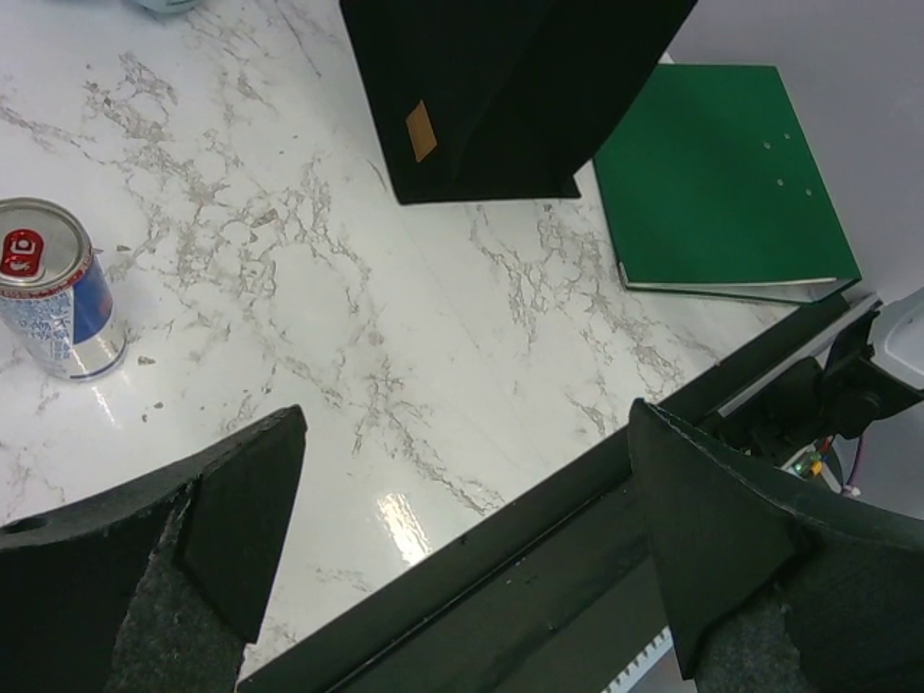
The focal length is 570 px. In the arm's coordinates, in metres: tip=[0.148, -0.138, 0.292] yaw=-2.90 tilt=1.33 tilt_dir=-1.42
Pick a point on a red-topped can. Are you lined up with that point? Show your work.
Red-topped can: at (55, 299)
Going straight down, the gripper lands at: (315, 536)
Error right in the image ≈ -0.152 m
Error up in the image ≈ 0.091 m
Image right, in the arm's axes = (cos(yaw), sin(yaw)) = (cos(-2.90), sin(-2.90)) = (-0.971, -0.239)
Image up, in the arm's axes = (-sin(yaw), cos(yaw)) = (0.239, -0.971)
Move = error right × image right + error up × image up = -0.152 × (-0.971, -0.239) + 0.091 × (0.239, -0.971) = (0.169, -0.052) m
New position = tip + move = (0.148, -0.138) + (0.169, -0.052) = (0.317, -0.190) m
Length of the move = √(0.169² + (-0.052)²) = 0.177 m
Lined up (within 0.02 m)? 0.177 ≥ 0.02, so no
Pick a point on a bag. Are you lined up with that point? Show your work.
Bag: at (495, 94)
Going straight down, the gripper lands at: (315, 536)
Error right in the image ≈ 0.073 m
Error up in the image ≈ 0.287 m
Image right, in the arm's axes = (cos(yaw), sin(yaw)) = (cos(-2.90), sin(-2.90)) = (-0.971, -0.239)
Image up, in the arm's axes = (-sin(yaw), cos(yaw)) = (0.239, -0.971)
Move = error right × image right + error up × image up = 0.073 × (-0.971, -0.239) + 0.287 × (0.239, -0.971) = (-0.002, -0.296) m
New position = tip + move = (0.148, -0.138) + (-0.002, -0.296) = (0.146, -0.434) m
Length of the move = √((-0.002)² + (-0.296)²) = 0.296 m
Lined up (within 0.02 m)? 0.296 ≥ 0.02, so no
